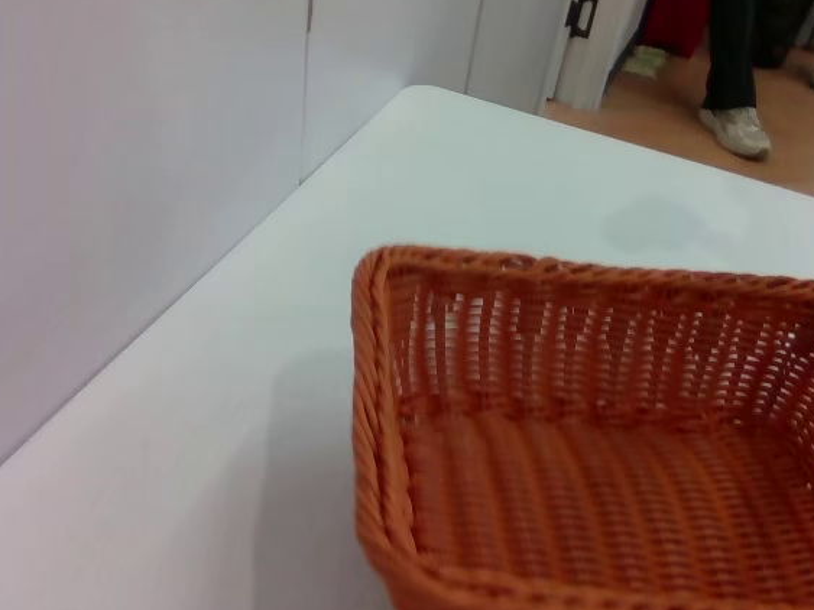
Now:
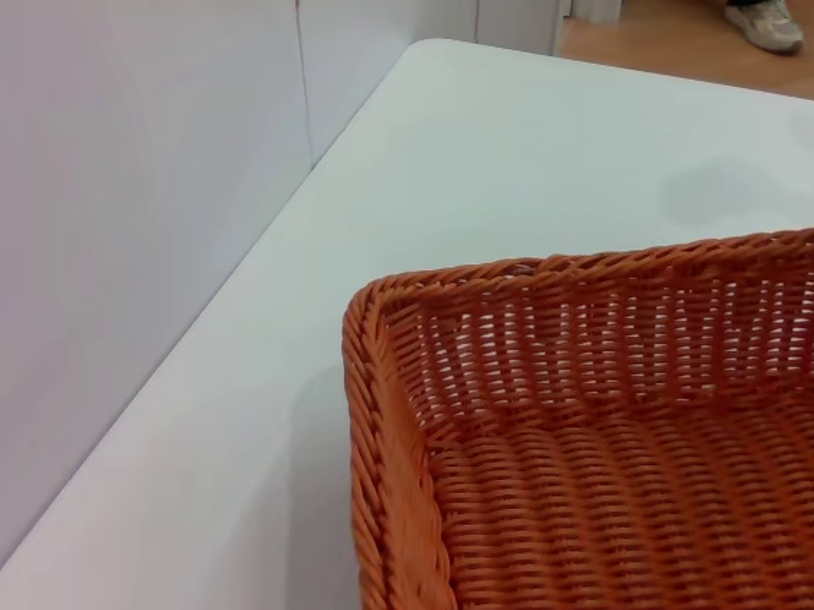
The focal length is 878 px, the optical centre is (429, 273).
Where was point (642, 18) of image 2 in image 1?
[621, 109]
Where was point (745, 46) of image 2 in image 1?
[715, 148]
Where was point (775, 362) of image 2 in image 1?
[724, 394]
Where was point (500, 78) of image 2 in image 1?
[492, 126]
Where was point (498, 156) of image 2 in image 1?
[484, 192]
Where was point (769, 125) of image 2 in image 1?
[732, 195]
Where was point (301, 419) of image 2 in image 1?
[282, 395]
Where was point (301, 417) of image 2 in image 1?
[282, 392]
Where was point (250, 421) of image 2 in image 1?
[234, 391]
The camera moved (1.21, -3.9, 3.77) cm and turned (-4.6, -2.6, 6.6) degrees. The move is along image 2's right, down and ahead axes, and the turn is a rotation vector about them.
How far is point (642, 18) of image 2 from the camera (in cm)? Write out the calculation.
In image 1: (621, 109)
Lens distortion: small
Without the rotation = (621, 109) rotated by (4.6, 2.6, -6.6) degrees = (642, 9)
Shift in y = 9 − 18 = -9 px, too small to triangulate
Depth ≈ 236.6 cm
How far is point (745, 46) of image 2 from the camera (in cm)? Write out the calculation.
In image 1: (715, 148)
Lens distortion: small
Without the rotation = (715, 148) rotated by (4.6, 2.6, -6.6) degrees = (744, 37)
Shift in y = 37 − 46 = -9 px, too small to triangulate
Depth ≈ 226.2 cm
